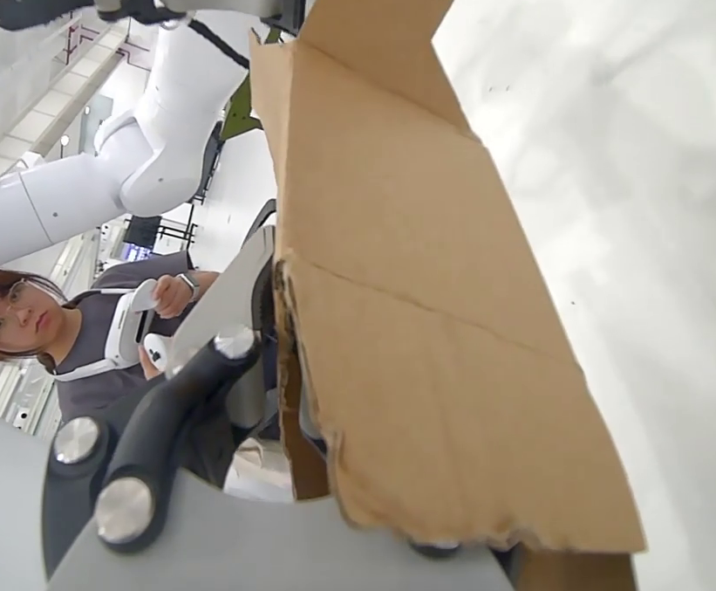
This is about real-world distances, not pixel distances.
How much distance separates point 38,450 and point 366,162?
1.316 ft

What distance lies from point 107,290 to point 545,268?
90.6cm

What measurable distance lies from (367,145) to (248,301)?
0.158ft

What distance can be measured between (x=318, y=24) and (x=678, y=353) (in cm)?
24.3

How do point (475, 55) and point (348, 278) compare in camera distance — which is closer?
point (348, 278)

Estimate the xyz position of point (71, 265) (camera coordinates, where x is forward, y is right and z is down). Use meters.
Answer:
(4.819, -3.676, -0.344)

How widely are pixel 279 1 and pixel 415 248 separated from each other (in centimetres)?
13.9

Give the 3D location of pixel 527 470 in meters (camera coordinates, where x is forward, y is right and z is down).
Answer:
(0.077, 0.028, 0.028)

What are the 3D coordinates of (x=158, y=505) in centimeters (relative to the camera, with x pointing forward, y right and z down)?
(6.0, -2.9, 3.0)

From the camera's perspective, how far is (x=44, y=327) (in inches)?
29.95

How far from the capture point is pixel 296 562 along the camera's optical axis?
6.0 cm

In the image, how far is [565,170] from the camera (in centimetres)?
30.7

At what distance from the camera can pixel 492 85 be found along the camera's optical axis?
1.265 feet

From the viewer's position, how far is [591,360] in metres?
0.28

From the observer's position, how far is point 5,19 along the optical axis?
10.3 centimetres

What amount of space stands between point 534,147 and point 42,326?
0.90 m

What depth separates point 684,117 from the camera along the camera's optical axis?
0.24 m

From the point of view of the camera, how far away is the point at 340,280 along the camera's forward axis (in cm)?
7.5

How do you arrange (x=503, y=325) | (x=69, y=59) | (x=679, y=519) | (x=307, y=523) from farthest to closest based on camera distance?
1. (x=69, y=59)
2. (x=679, y=519)
3. (x=503, y=325)
4. (x=307, y=523)

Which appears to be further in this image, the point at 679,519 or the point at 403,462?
the point at 679,519

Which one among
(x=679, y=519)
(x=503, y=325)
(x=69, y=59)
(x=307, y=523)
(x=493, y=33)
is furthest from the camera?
(x=69, y=59)

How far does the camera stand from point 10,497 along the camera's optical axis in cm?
29.2

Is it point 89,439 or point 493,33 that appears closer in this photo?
point 89,439
